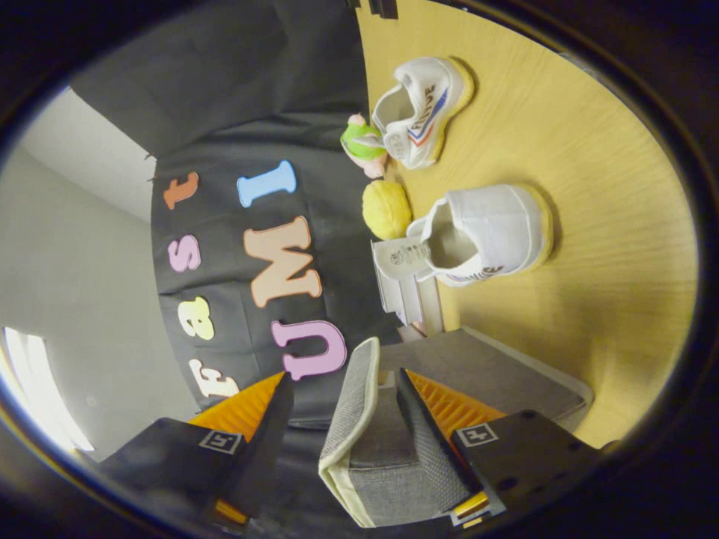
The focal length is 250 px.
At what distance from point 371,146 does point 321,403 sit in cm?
117.6

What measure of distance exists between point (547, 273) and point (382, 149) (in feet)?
1.684

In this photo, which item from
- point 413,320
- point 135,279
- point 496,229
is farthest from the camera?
point 135,279

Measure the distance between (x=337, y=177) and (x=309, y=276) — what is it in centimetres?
49.1

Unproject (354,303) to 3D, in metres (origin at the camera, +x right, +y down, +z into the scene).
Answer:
(-0.019, 0.157, 0.981)

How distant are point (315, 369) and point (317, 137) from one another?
4.005 feet

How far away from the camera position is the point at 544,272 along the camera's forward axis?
0.161 meters

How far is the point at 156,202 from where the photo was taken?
1.069 m

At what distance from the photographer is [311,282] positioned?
992 mm

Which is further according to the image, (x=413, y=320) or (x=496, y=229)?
(x=413, y=320)

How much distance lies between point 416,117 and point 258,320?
1.068 meters

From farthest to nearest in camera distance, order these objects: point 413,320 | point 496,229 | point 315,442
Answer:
point 315,442
point 413,320
point 496,229

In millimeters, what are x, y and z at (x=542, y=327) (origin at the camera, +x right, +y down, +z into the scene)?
(170, 58, 173)

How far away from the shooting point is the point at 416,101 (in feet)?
0.456

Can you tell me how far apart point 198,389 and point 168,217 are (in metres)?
1.185

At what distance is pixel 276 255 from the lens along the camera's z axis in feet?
3.294

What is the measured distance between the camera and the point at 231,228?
3.355 feet

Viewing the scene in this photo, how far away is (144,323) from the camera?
49.90 inches

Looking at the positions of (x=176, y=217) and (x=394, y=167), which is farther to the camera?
(x=176, y=217)

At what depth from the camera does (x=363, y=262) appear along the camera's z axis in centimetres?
97.4

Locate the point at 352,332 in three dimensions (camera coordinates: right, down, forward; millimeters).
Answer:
(-28, 300, 983)

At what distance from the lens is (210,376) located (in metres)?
1.050
